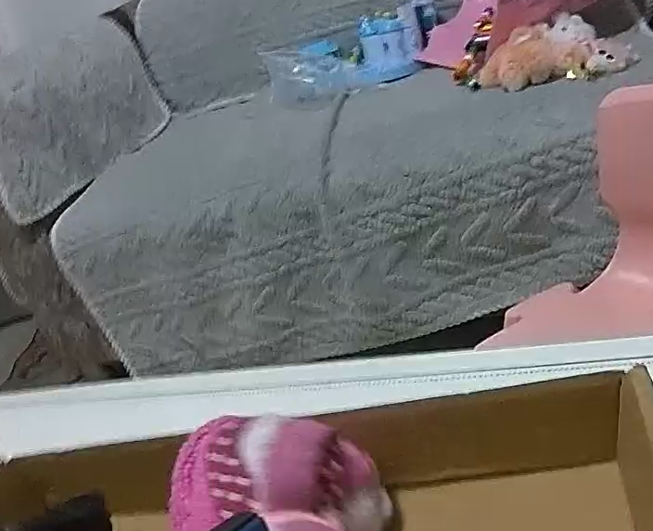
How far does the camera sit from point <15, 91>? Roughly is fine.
About 1.2 metres
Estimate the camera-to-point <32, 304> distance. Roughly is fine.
About 1.4 metres
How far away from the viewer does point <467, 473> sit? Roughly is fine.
About 0.3 metres
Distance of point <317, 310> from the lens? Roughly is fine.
About 1.1 metres
